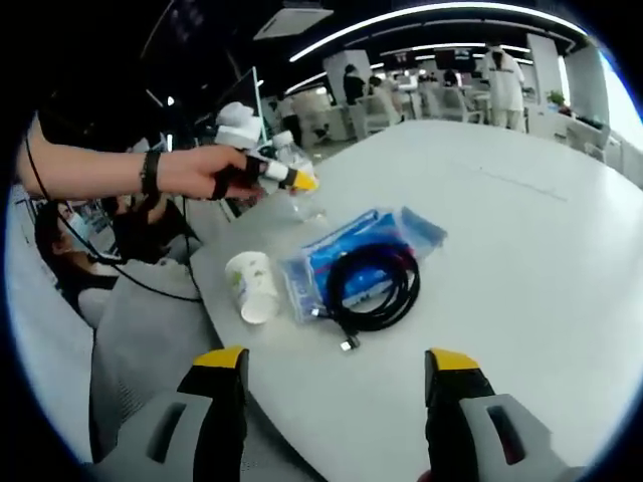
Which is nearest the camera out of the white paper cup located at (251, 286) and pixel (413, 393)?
Pixel (413, 393).
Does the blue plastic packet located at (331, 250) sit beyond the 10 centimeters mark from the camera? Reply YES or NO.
YES.
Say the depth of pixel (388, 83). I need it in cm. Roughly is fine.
218 centimeters.
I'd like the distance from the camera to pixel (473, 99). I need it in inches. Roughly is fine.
73 inches.
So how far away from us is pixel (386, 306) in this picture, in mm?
207 millimeters.
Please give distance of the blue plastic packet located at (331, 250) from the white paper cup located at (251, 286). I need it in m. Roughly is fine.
0.11 meters.
